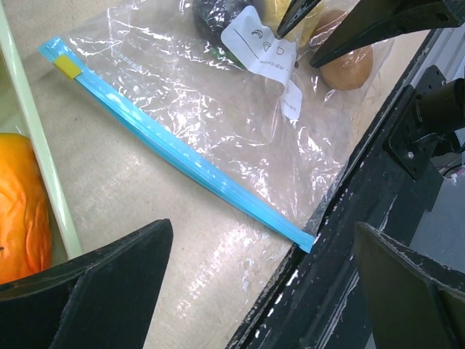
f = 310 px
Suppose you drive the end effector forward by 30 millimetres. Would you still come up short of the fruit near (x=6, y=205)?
no
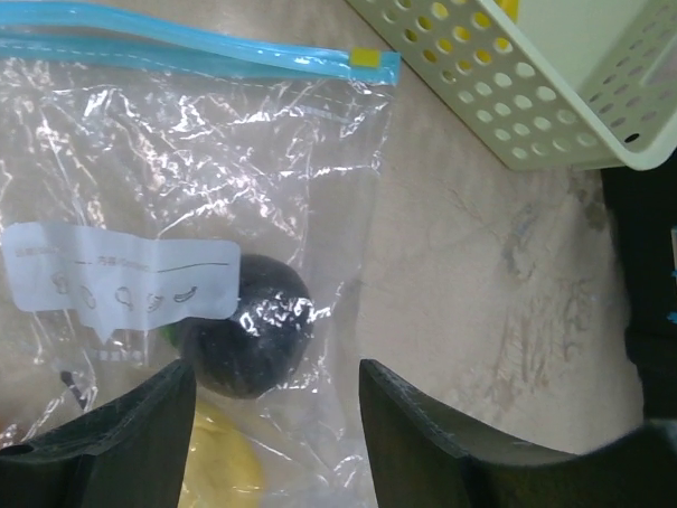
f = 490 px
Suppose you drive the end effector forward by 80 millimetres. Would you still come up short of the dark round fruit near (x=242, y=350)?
no
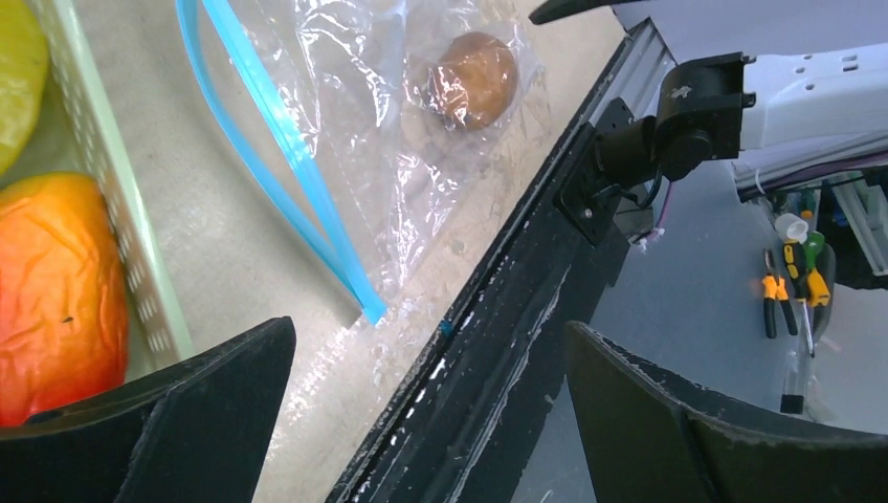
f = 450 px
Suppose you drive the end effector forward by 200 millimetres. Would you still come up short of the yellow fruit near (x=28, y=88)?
no
